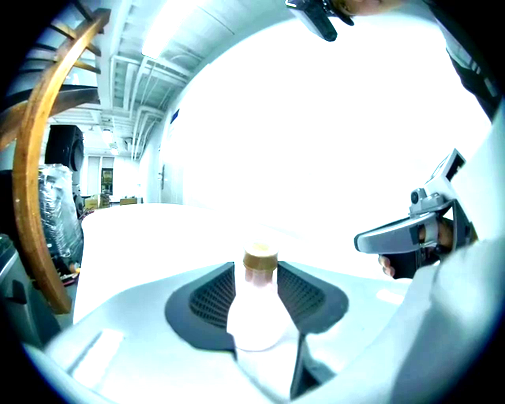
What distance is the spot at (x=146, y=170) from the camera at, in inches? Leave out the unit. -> 94.9
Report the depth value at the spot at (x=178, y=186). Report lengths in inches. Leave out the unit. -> 38.6
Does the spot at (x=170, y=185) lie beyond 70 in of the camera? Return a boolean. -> false
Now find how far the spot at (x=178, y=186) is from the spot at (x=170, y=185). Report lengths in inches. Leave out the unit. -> 12.4
